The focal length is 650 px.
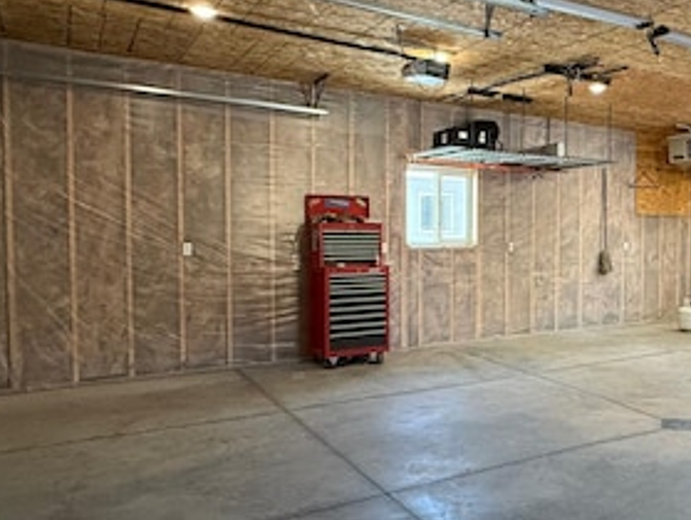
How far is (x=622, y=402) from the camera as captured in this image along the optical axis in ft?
15.0

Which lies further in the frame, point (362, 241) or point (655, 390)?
point (362, 241)

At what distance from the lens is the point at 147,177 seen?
20.8ft

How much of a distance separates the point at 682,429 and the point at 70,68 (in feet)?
18.3

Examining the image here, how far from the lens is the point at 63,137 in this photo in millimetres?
6133

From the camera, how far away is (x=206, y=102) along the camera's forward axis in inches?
254

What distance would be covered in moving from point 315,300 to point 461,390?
1.87 metres

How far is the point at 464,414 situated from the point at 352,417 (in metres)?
0.78

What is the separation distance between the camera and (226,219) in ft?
21.6

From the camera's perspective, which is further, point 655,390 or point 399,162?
point 399,162

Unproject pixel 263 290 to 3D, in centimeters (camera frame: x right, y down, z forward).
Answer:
(-68, 30, 672)

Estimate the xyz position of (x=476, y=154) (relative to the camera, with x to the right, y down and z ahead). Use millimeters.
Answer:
(1306, -1021, 6140)

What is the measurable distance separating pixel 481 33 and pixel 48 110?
3.72 m

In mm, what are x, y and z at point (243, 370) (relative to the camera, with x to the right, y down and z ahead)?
(-835, 1034, 6534)

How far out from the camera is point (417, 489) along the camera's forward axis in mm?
3295

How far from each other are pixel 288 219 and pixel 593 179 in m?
4.18

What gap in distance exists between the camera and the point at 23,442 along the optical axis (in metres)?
4.64

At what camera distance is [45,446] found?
4501 millimetres

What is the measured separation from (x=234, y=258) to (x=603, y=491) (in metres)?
4.40

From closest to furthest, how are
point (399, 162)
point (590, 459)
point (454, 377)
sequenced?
point (590, 459)
point (454, 377)
point (399, 162)

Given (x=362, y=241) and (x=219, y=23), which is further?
(x=362, y=241)

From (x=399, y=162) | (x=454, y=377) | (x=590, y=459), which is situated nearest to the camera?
(x=590, y=459)

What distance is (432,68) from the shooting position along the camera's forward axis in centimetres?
497
